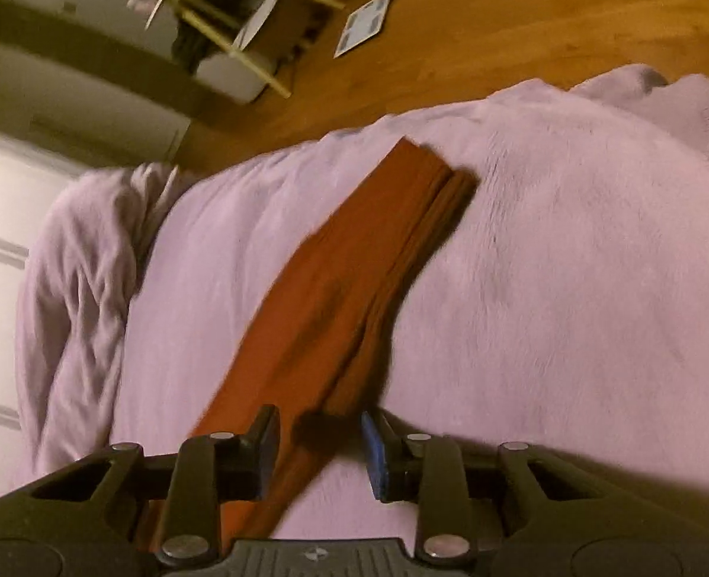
Input: How far does the surface at (32, 53) lie from the point of view of this shot? (Unit: cm)
Output: Looking through the camera, the surface at (32, 53) is about 248.5 centimeters away.
Input: Need to know if the surface at (367, 77) is further from the camera than the surface at (637, 350). Return a boolean.
Output: true
Input: Camera distance of the surface at (205, 415)? (Unit: cm)
Output: Along the camera's viewing axis, the surface at (205, 415) is 24.9 centimeters out.
Input: Using depth, how far is the surface at (32, 53) from the surface at (637, 350)? (Unit: cm)
Output: The surface at (32, 53) and the surface at (637, 350) sit about 403.9 centimeters from each other.
Input: At what distance from the camera does the surface at (409, 23) appear? (Unit: cm)
Output: The surface at (409, 23) is at a depth of 120.4 centimeters.
Input: Calculate the distance from the surface at (530, 320) to the surface at (205, 415). (Unit: cm)
Output: The surface at (530, 320) and the surface at (205, 415) are 20.4 centimeters apart.
Input: What's the camera depth reading for the surface at (536, 347)? (Unit: cm)
Output: The camera's distance to the surface at (536, 347) comes out to 11.2 centimeters.
Input: Quick one: depth of the surface at (530, 320)? (Unit: cm)
Output: The distance between the lens and the surface at (530, 320) is 11.7 centimeters.
